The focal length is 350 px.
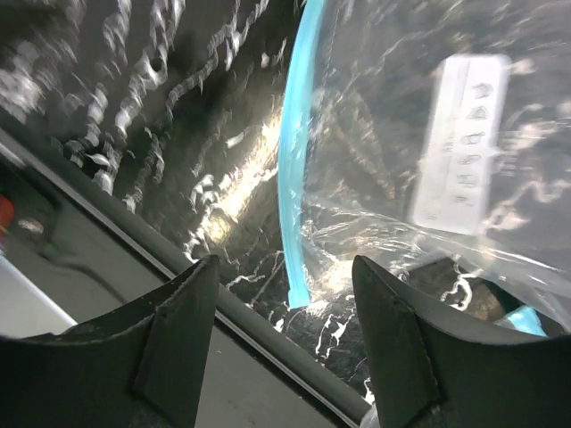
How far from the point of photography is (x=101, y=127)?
13.82 inches

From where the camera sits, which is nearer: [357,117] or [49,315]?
[357,117]

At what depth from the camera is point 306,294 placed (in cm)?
26.1

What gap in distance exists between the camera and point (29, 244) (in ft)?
1.318

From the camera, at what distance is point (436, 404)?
6.8cm

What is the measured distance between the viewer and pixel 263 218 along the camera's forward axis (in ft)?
1.041

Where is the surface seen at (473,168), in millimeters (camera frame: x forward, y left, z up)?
(260, -138, 37)

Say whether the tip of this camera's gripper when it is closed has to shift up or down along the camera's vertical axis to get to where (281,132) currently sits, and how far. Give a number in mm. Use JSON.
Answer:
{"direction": "up", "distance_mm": 83}

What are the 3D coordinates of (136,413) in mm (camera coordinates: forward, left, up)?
(71, 31, -40)

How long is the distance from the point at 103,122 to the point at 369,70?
26.3 centimetres

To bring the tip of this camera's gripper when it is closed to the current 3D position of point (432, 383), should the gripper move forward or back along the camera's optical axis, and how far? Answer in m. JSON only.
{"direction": "back", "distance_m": 0.080}

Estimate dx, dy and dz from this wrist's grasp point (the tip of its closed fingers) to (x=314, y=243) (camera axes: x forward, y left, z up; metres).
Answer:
(0.158, -0.024, -0.003)

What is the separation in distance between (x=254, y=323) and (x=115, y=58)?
0.947 feet

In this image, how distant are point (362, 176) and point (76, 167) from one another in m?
0.299

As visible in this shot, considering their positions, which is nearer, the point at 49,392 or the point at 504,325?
the point at 49,392

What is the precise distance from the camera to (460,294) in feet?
0.917

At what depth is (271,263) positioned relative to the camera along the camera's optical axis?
1.057ft

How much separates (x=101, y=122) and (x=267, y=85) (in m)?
0.180

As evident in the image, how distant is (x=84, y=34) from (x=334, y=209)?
29.8 cm

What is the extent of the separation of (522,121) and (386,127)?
94 millimetres

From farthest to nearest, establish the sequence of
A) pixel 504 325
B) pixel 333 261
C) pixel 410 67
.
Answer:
pixel 333 261 → pixel 410 67 → pixel 504 325

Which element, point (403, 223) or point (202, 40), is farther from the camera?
point (202, 40)

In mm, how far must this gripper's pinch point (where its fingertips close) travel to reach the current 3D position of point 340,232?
157

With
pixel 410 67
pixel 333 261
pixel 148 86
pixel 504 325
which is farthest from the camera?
pixel 148 86

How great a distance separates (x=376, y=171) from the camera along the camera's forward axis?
28.2 cm

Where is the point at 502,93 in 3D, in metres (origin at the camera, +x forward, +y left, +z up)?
(0.247, -0.153, 0.089)

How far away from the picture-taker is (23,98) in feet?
1.224
